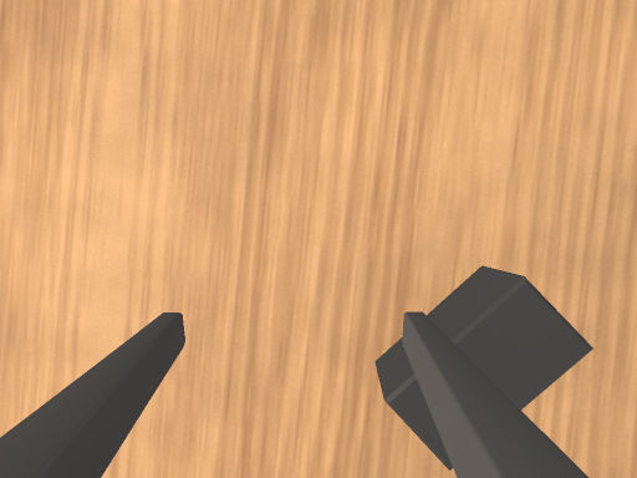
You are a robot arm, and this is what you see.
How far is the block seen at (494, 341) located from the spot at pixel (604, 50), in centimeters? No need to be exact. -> 12 centimetres
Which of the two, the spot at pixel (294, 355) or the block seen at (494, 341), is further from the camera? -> the spot at pixel (294, 355)
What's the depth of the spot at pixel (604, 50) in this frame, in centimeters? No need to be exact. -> 14 centimetres
